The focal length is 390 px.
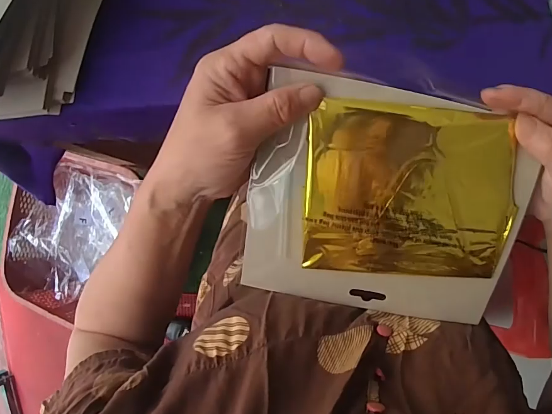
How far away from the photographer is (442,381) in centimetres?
22.3

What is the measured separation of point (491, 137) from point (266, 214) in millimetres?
161

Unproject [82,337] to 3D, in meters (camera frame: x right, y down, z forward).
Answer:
(-0.175, 0.118, 0.301)

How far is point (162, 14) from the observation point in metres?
0.30

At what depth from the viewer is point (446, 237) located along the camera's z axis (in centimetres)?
24.7

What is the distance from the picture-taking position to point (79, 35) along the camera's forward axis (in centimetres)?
29.8

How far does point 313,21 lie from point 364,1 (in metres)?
0.05

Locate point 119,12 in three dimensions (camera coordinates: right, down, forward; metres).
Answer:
(-0.150, -0.172, 0.301)

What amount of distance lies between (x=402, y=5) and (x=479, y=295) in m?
0.25

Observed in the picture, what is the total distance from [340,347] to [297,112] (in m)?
0.16

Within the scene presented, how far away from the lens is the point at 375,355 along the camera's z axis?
246mm

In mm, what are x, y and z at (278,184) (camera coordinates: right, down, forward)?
(2, -15, 260)

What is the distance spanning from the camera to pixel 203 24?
30.1 centimetres

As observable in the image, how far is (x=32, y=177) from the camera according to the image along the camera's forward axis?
1.555 ft

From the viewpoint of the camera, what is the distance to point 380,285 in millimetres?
280

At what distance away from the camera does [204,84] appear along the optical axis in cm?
21.3
